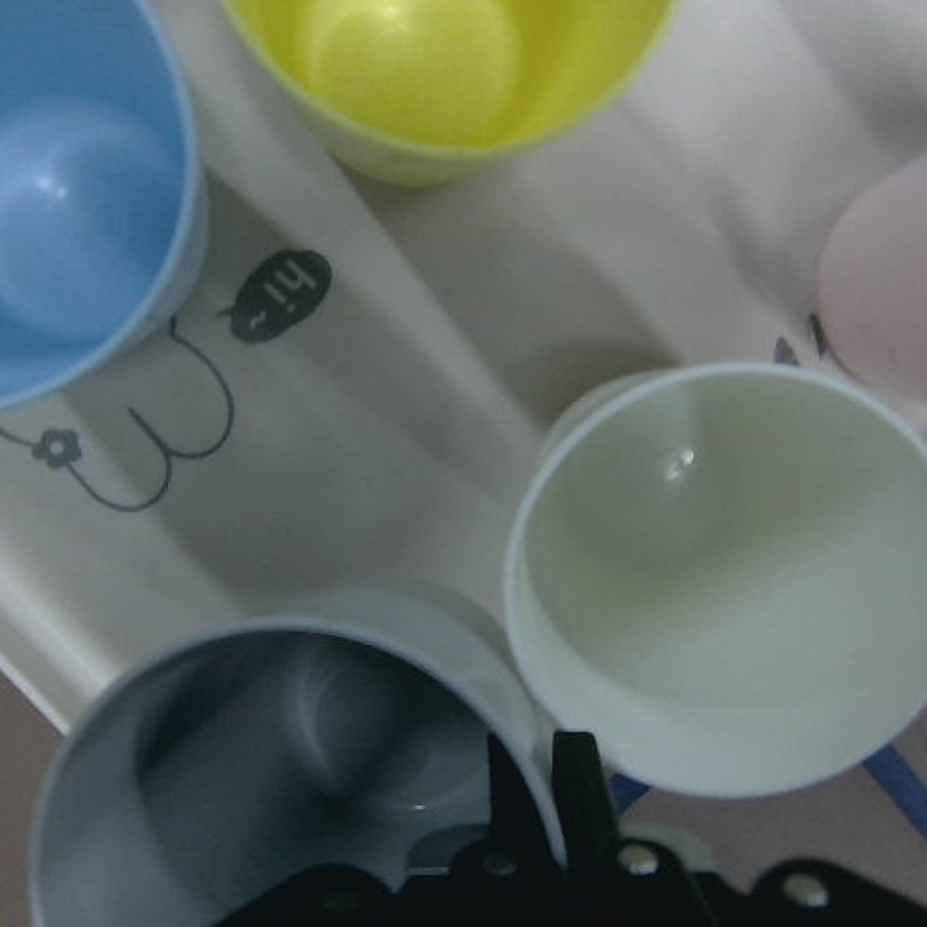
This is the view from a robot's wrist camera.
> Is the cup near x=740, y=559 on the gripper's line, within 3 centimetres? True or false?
false
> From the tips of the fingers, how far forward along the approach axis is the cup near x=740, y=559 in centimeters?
5.7 centimetres
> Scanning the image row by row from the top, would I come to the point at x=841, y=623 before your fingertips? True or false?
true
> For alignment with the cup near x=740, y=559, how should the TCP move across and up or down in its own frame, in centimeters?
5.2 centimetres to the right, then 3.0 centimetres up
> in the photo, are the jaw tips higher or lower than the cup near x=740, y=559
lower
